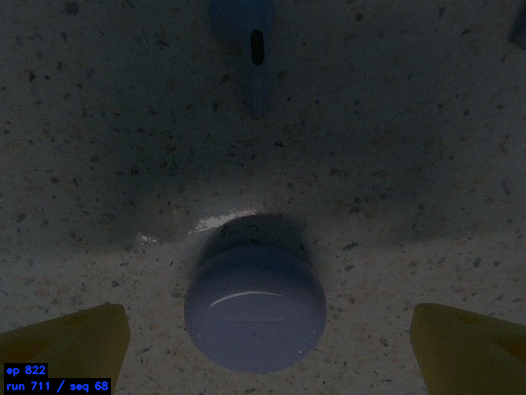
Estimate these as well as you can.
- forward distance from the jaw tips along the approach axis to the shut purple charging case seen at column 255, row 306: 0.3 inches
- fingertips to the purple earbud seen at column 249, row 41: 2.9 inches
